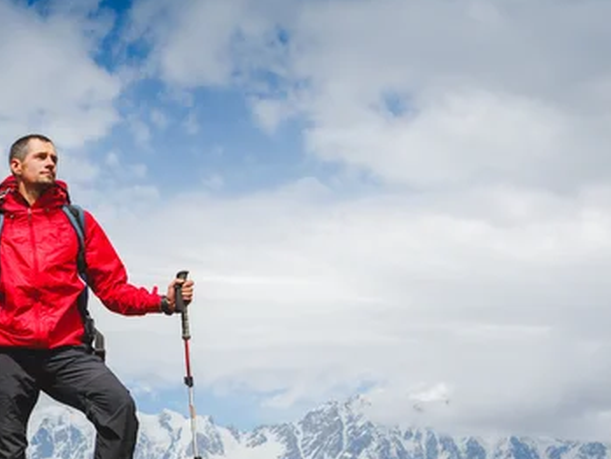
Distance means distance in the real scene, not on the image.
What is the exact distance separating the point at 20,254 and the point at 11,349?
3.69 feet

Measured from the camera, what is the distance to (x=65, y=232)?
11.4m

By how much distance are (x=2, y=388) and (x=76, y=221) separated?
2155 millimetres

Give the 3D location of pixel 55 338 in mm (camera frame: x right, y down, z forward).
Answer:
(-2910, 1271, 11004)

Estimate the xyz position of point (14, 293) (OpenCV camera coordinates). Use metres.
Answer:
(-3.37, 0.74, 10.99)

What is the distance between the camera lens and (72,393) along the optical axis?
10999mm

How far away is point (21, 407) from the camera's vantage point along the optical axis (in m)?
11.3

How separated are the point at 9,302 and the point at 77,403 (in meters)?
1.44

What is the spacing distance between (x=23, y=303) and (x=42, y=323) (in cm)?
32

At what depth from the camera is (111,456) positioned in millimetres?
10809

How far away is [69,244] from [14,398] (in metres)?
1.92

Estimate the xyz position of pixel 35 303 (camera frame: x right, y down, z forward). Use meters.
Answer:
(-3.14, 0.86, 11.02)

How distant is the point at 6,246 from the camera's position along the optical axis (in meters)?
11.2

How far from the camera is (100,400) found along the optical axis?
35.8 feet

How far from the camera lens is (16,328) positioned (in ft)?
35.9

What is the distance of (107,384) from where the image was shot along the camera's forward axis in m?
11.0

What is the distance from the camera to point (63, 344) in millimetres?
11052

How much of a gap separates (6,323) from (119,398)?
1.60 m
